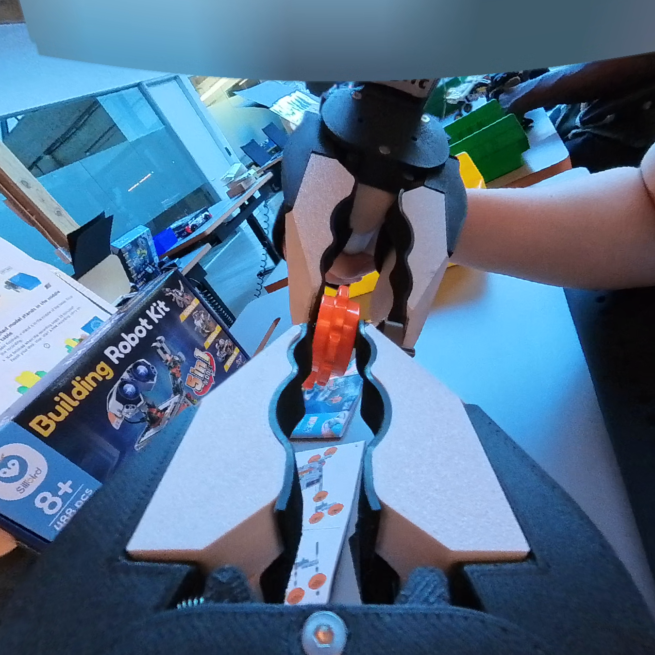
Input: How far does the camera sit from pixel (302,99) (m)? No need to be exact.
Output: Estimated at 1.52 m.
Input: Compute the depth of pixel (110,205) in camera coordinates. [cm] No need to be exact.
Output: It's roughly 503 cm from the lens.
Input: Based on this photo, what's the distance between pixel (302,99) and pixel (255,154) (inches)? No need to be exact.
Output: Straight line: 155 in.
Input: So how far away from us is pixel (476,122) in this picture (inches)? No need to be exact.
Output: The depth is 37 in.
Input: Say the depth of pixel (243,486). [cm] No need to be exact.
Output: It's 7 cm away.
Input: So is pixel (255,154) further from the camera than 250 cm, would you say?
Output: yes
